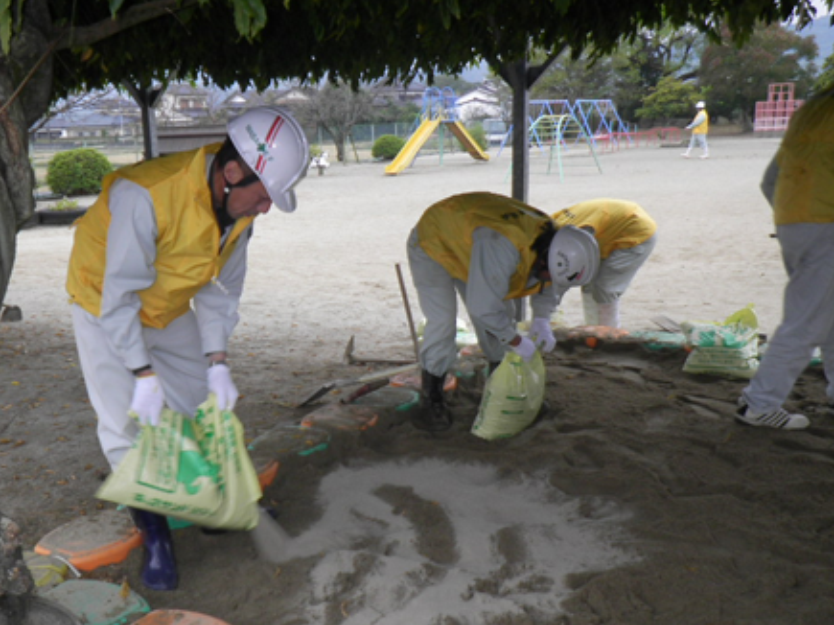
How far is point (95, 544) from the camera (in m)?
2.828
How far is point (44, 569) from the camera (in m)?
2.658
